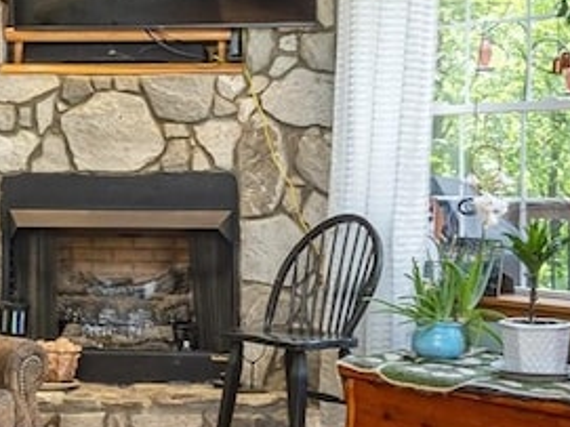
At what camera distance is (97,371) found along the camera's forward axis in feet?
16.4

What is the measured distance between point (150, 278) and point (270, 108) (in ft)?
3.02

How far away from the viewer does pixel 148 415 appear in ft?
15.0

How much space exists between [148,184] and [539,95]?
166 centimetres

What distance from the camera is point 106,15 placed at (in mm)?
4872

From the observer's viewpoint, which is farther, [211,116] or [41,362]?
[211,116]

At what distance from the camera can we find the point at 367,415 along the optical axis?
384 centimetres

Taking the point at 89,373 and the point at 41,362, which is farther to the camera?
the point at 89,373

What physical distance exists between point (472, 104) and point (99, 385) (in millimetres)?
1868

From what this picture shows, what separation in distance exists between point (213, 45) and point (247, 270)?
937 mm

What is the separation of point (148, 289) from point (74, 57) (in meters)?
1.02

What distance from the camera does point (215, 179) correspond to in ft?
16.0

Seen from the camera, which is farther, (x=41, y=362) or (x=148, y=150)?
(x=148, y=150)

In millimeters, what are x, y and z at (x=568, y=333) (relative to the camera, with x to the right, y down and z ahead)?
(839, 357, 3454)

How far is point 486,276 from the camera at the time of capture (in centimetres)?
410

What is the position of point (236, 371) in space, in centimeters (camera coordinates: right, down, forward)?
(-17, 56, 427)

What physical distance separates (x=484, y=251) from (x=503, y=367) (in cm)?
72

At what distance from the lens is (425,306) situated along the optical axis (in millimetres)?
3892

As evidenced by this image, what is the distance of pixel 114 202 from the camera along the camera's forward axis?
4.91 metres

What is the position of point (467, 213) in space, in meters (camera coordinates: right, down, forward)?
(0.69, 0.00, 4.40)

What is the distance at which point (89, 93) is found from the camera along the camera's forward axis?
4.95 m
